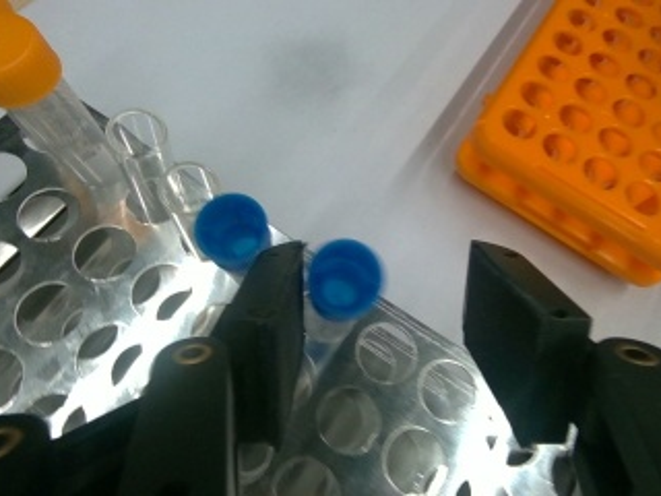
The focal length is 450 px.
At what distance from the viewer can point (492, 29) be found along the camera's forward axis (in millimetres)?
301

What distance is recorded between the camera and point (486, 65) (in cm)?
28.9

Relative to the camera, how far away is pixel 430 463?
0.433ft

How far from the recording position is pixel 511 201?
0.763ft

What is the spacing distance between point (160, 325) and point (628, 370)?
12.3cm

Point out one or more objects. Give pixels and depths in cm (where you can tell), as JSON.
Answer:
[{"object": "orange-capped tube", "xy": [3, 56], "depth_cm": 10.5}, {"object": "blue-capped tube", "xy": [345, 280]}, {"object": "metal tube rack", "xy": [63, 311], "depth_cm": 13.8}]

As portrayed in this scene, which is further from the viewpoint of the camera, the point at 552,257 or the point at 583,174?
the point at 552,257

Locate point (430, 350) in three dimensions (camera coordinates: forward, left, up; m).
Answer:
(0.145, -0.033, -0.033)

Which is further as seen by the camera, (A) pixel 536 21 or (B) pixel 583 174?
(A) pixel 536 21

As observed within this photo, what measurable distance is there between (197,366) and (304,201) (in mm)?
181

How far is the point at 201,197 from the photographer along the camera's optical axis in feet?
0.519

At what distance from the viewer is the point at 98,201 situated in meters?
0.152

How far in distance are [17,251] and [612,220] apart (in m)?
0.235

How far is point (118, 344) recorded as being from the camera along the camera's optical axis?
5.38 inches

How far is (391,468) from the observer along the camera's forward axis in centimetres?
13.1

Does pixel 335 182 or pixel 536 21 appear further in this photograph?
pixel 536 21

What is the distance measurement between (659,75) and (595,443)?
0.252 metres

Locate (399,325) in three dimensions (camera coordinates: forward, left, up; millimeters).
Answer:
(148, -23, -26)
